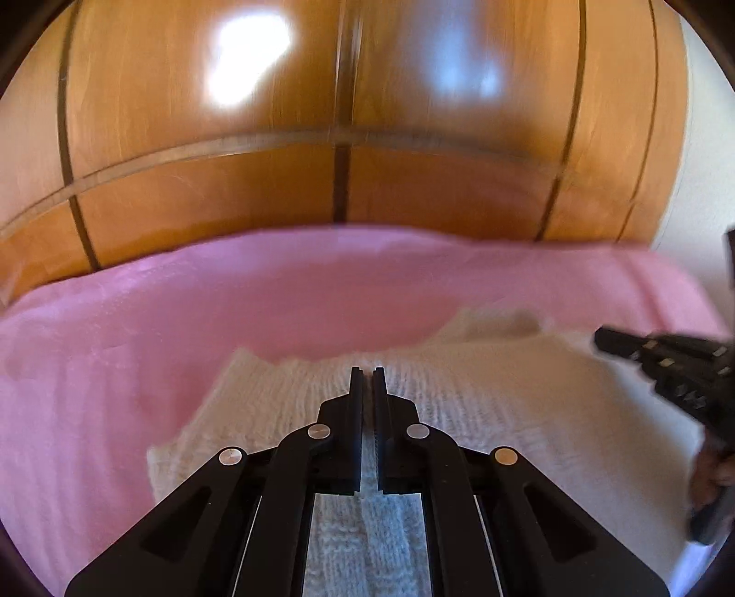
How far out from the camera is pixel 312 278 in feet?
0.91

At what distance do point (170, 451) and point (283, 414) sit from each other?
0.266 feet

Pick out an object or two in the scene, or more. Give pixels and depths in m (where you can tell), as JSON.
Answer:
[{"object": "cream knitted garment", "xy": [505, 394]}, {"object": "pale wall", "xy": [698, 183]}, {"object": "pink bed cover", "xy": [183, 321], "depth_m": 0.218}]

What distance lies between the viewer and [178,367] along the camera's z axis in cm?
18.1

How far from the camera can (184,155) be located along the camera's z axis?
0.24 meters

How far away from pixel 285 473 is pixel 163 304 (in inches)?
9.98

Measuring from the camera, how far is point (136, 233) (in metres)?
0.27

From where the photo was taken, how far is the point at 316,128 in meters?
0.27

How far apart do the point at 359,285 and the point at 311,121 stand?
198 mm

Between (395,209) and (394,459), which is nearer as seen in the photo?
(394,459)

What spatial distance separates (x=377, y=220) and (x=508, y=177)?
0.23 m

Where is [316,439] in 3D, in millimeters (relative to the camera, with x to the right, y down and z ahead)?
(-14, 38, 75)

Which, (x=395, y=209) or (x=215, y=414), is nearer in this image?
(x=215, y=414)

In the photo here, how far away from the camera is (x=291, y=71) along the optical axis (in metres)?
0.22

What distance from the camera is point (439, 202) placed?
37.1 cm

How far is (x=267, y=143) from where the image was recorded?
266 mm

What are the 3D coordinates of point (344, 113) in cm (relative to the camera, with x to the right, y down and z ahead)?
(-2.4, -22.3, 26.6)
